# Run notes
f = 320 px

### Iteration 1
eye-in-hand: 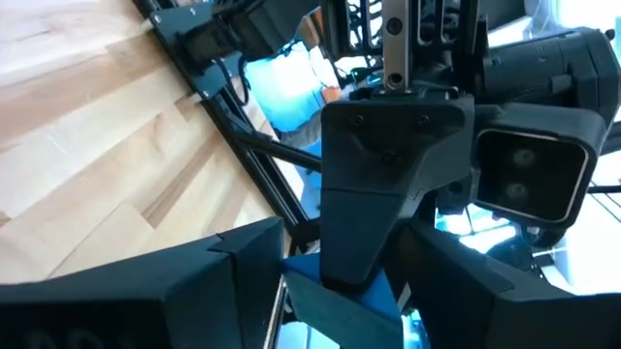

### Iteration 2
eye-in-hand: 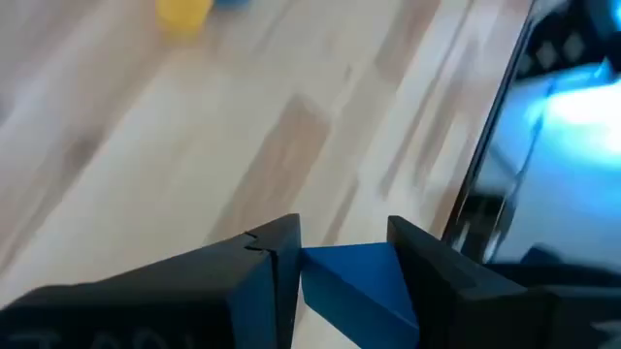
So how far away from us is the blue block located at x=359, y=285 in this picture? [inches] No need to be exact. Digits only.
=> 3
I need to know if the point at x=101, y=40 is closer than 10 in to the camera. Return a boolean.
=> true
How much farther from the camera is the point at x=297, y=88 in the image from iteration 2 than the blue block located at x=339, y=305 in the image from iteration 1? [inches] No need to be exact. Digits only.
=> 7
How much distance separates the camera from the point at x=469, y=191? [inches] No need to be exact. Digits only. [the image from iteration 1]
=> 6
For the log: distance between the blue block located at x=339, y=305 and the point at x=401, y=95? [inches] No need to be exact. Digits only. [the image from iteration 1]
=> 3
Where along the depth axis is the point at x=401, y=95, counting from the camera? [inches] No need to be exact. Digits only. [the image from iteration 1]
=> 5
